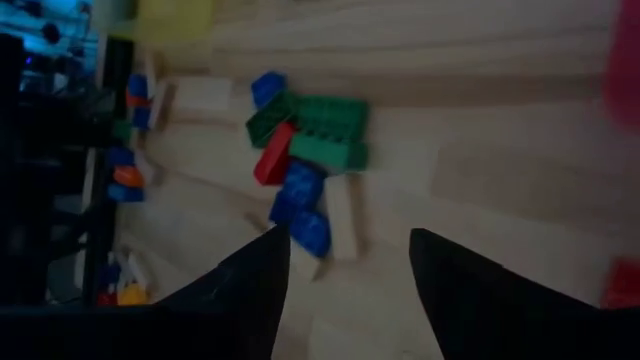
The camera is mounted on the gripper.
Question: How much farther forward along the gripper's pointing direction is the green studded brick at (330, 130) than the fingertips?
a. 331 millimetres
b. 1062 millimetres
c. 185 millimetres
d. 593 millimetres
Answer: c

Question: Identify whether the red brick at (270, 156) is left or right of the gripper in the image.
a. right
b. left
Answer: b

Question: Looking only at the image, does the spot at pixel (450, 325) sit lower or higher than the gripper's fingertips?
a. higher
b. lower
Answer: b

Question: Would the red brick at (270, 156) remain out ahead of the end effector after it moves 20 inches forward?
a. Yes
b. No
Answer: b

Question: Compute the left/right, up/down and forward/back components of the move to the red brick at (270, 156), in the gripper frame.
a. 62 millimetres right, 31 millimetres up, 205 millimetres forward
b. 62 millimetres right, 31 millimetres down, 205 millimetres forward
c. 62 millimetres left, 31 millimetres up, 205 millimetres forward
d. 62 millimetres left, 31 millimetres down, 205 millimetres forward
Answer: d

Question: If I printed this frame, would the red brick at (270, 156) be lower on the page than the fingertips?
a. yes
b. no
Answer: b

